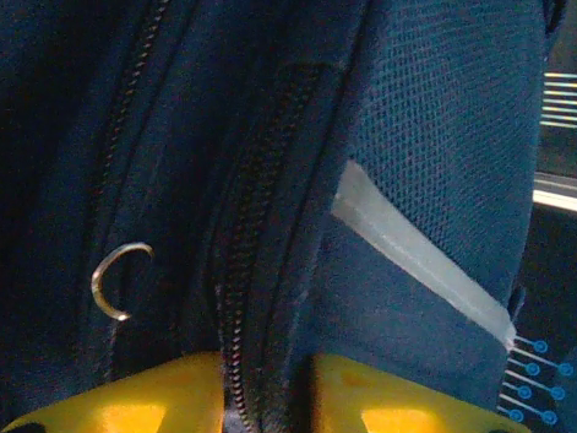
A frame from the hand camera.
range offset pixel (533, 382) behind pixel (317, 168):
66.7 cm.
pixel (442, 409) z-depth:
7.0 cm.
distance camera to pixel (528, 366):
75.5 cm.
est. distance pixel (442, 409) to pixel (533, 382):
79.1 cm.
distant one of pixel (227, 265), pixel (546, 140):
Pixel (546, 140).
